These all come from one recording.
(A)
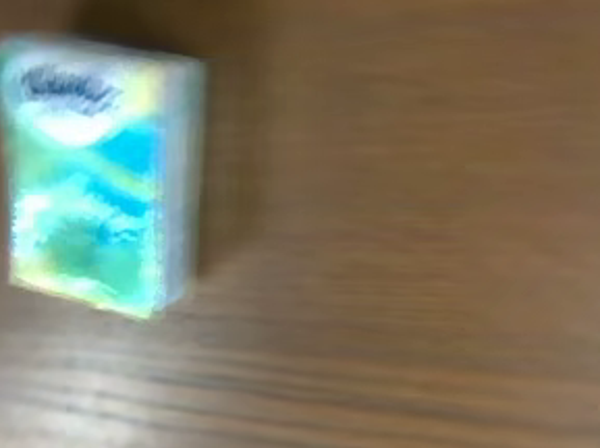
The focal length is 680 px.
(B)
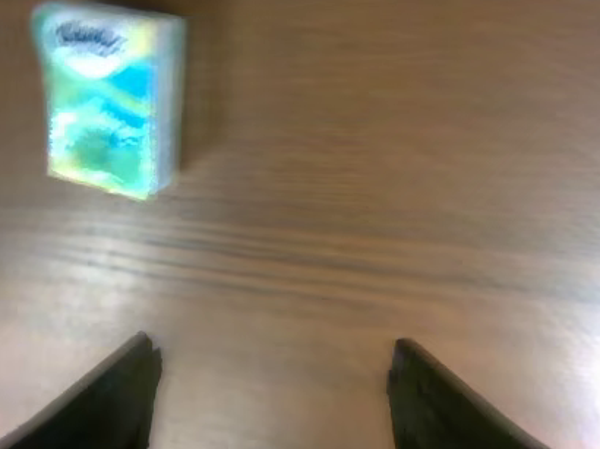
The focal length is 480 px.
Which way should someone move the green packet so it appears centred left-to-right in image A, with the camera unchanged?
right
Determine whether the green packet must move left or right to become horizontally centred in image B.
right
